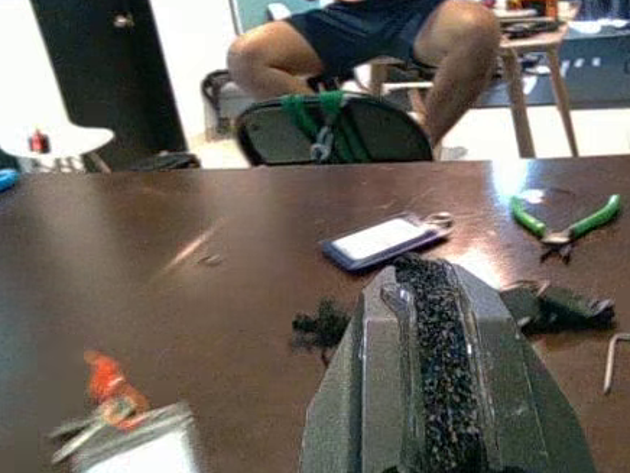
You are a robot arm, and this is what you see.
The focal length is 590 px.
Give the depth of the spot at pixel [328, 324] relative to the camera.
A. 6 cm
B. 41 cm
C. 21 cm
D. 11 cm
B

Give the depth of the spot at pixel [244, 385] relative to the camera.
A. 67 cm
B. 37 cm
B

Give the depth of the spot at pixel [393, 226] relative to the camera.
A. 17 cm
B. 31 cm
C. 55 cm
C

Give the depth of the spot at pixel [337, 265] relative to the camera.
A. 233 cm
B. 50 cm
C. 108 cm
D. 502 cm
B

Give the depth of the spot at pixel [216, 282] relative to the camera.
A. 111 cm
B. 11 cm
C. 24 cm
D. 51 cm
D

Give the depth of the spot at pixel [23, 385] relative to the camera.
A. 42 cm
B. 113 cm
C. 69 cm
A

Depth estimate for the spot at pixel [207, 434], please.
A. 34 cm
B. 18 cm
A

